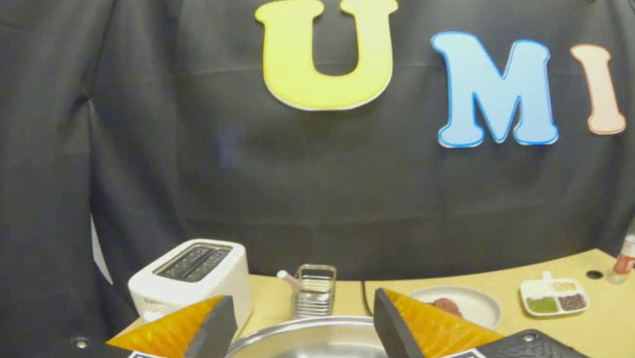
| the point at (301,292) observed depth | 530 mm |
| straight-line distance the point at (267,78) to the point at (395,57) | 309 mm |
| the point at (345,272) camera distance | 721 mm |
